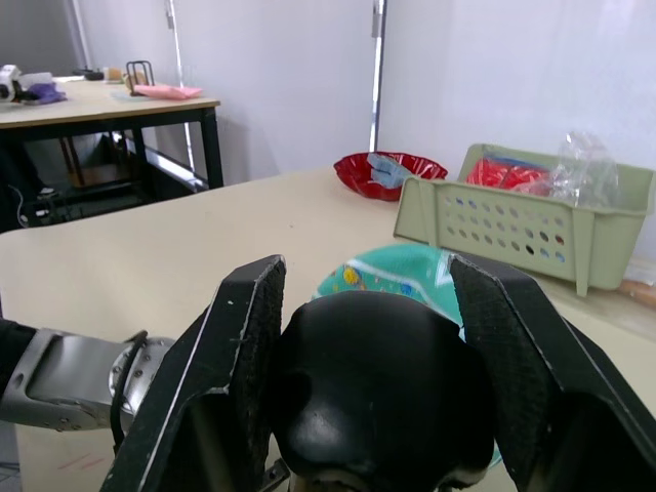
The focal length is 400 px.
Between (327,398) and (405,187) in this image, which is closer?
(327,398)

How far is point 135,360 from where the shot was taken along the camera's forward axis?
0.872 feet

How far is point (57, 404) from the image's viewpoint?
0.256 meters

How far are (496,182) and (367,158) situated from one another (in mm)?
311

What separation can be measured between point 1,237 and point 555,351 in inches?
32.95

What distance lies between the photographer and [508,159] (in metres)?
0.704

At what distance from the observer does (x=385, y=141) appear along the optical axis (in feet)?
3.481

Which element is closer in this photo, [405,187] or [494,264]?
[494,264]

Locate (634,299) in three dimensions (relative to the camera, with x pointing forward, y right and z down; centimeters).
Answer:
(49.2, 38.0, 7.2)

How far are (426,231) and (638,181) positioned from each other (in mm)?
291

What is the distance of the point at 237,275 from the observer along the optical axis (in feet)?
0.259

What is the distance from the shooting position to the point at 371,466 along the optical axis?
61mm

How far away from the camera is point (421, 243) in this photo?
620mm

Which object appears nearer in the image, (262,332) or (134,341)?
(262,332)

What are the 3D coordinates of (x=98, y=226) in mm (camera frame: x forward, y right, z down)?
(701, -405, -29)

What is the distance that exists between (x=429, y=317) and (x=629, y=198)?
566 millimetres

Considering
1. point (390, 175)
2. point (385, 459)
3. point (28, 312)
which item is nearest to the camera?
point (385, 459)

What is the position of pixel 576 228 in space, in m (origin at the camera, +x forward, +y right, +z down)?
(0.476, 0.297, -0.017)

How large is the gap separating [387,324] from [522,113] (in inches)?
32.19

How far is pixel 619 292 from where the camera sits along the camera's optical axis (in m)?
0.507

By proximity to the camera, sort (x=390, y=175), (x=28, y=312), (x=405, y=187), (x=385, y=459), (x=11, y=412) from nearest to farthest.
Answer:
(x=385, y=459) → (x=11, y=412) → (x=28, y=312) → (x=405, y=187) → (x=390, y=175)

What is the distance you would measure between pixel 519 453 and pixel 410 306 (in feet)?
0.106

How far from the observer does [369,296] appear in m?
0.087
